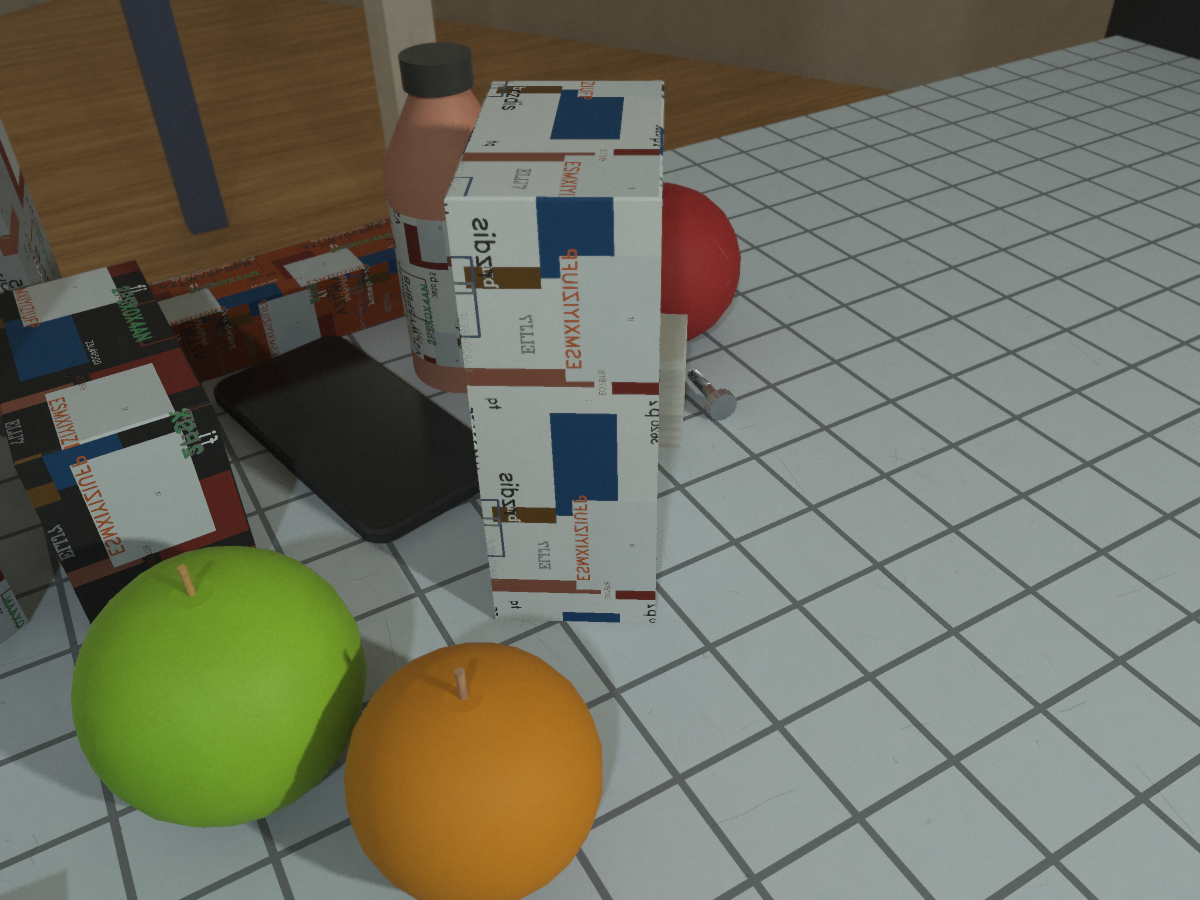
Input: Depth of the surface at (x=299, y=863) from the viewer? Tell me briefly.
Output: About 0.308 m.
Input: Checking: how far is the box seen at (x=283, y=299) from my camera right now? Tell me briefly.
Output: I'd say 0.510 m.
Input: Camera-wise, the surface at (x=195, y=165) or the bolt seen at (x=715, y=399), which is closer? Tell me briefly.
Output: the bolt seen at (x=715, y=399)
Input: Can you tell if the surface at (x=262, y=608) is more than 0.6 m away from the camera?
Output: nope
Input: Work out how far the phone seen at (x=355, y=436) is from the camera's viewpoint. Tell me briefly.
Output: Estimated at 0.459 m.
Input: Estimate the distance from the camera to the surface at (x=451, y=783). Tell me briefly.
Output: It's about 0.258 m away.
Input: Which of these two is further from the camera: the surface at (x=807, y=772), the surface at (x=417, y=401)? Tell me briefly.
Output: Looks like the surface at (x=417, y=401).
